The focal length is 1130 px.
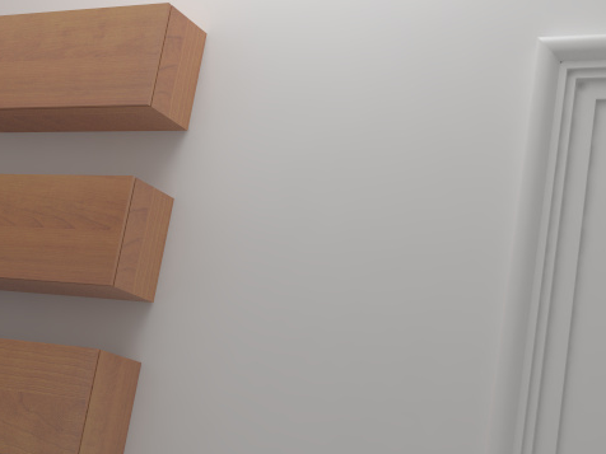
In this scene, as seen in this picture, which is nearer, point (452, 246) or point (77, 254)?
point (452, 246)

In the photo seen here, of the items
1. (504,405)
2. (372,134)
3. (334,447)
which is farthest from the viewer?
(372,134)

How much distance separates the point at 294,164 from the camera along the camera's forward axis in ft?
8.06

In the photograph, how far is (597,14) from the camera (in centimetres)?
223

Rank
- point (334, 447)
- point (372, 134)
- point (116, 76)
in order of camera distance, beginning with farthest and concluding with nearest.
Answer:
point (116, 76), point (372, 134), point (334, 447)

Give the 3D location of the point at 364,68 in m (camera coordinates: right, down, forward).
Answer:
(0.13, -0.34, 2.45)

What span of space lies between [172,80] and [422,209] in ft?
2.20

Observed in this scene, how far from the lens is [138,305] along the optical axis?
2541 mm

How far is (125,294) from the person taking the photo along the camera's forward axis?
97.5 inches

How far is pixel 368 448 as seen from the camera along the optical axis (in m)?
2.19

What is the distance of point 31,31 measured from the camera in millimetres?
2717

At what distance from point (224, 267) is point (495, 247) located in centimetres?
61

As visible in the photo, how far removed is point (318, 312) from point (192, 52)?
72 centimetres

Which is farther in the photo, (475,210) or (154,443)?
(154,443)

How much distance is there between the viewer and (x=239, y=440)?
91.5 inches

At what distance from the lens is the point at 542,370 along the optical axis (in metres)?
2.06

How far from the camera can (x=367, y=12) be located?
97.9 inches

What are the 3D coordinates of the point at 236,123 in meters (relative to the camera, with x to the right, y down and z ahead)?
(-0.15, -0.23, 2.56)

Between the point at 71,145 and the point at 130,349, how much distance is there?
568mm

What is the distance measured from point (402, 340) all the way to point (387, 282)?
125 mm

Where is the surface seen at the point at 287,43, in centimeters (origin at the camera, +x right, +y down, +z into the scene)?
(-4, -41, 256)

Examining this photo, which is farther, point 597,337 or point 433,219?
point 433,219

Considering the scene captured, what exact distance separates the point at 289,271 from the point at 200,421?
1.21ft
